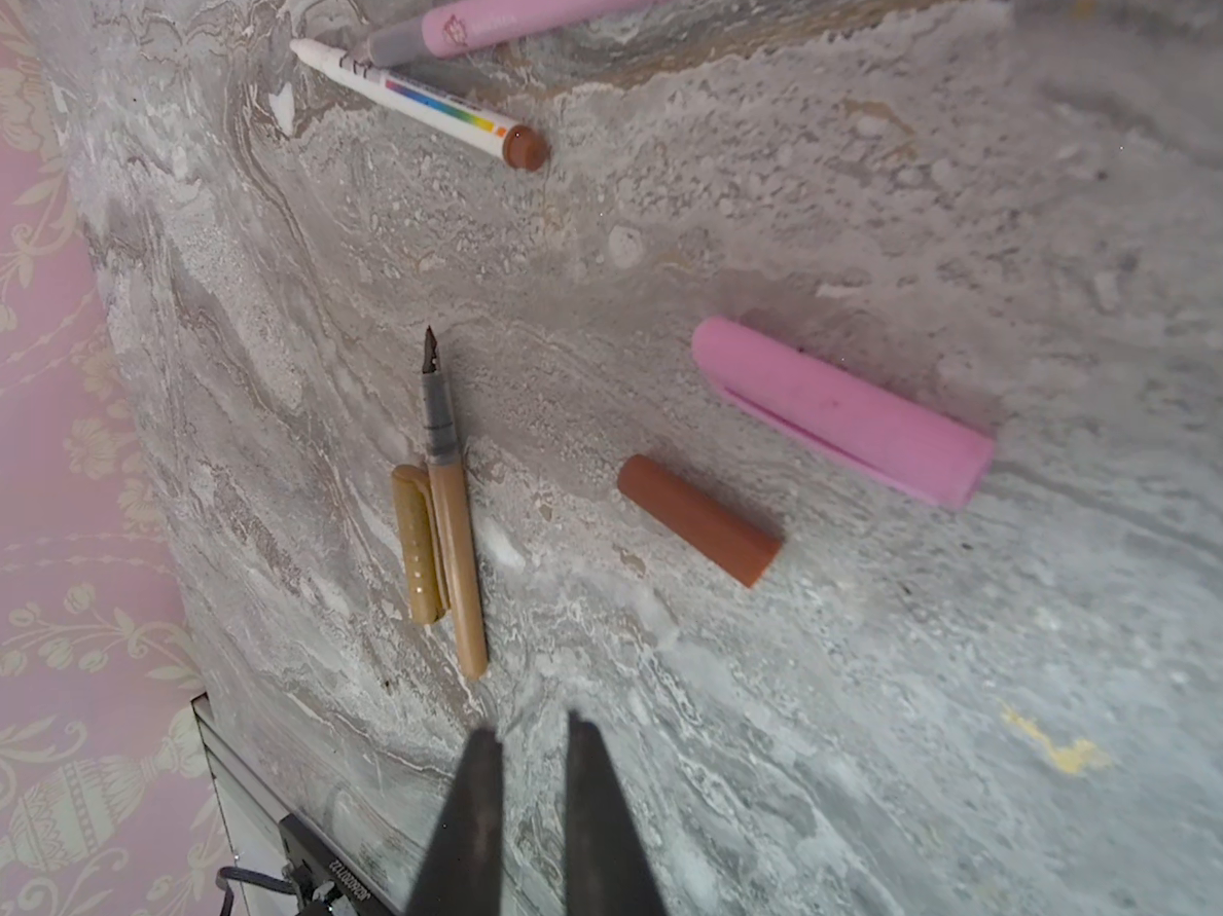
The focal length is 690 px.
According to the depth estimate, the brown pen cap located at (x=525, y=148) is 17.8 centimetres from the camera.
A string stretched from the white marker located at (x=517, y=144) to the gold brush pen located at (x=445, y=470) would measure 10.8 centimetres.
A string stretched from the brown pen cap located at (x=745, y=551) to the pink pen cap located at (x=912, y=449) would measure 4.5 centimetres.
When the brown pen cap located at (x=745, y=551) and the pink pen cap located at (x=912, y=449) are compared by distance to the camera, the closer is the pink pen cap.
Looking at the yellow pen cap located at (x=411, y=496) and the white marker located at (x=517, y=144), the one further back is the yellow pen cap.
